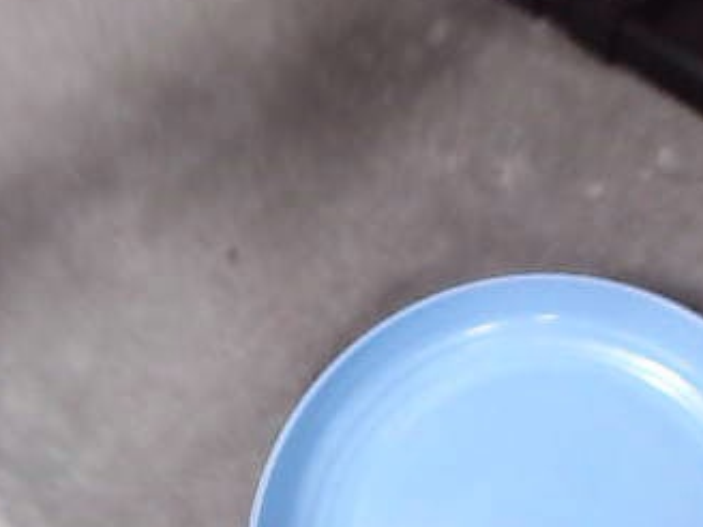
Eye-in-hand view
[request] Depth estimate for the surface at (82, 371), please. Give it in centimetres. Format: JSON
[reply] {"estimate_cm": 43.5}
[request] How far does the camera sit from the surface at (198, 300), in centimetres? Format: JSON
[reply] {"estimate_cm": 43.2}
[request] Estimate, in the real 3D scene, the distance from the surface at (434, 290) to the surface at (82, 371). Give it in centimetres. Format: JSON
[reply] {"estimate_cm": 16.2}
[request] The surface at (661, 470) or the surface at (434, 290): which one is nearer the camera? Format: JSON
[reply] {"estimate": "surface at (661, 470)"}
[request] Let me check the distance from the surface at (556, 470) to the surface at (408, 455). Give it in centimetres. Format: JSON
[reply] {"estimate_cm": 5.6}
